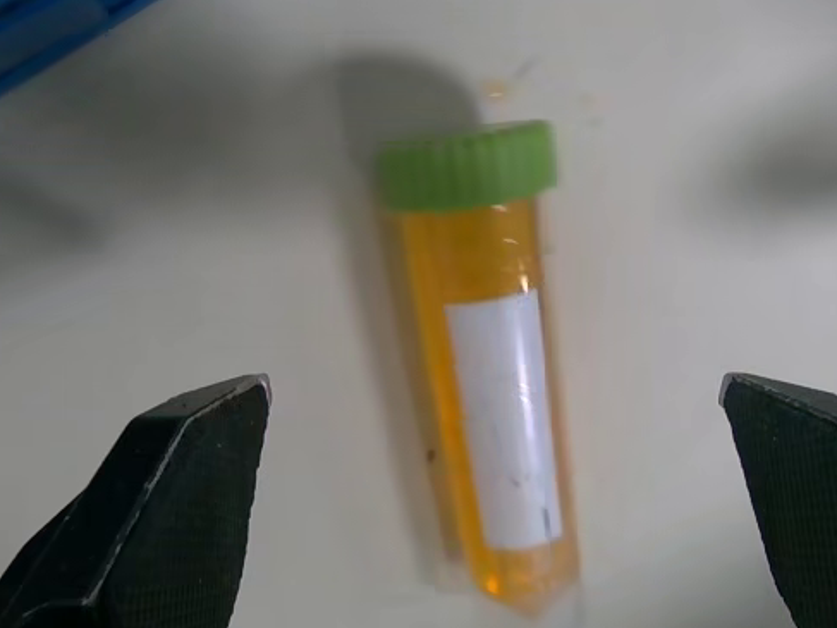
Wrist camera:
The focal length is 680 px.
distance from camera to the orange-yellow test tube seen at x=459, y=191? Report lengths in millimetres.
130 millimetres.
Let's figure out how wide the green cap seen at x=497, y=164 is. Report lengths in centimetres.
1.4 centimetres.
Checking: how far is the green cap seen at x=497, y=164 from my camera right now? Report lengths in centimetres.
12.9 centimetres.
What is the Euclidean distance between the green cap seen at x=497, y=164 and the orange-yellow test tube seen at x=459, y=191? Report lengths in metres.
0.009 metres.
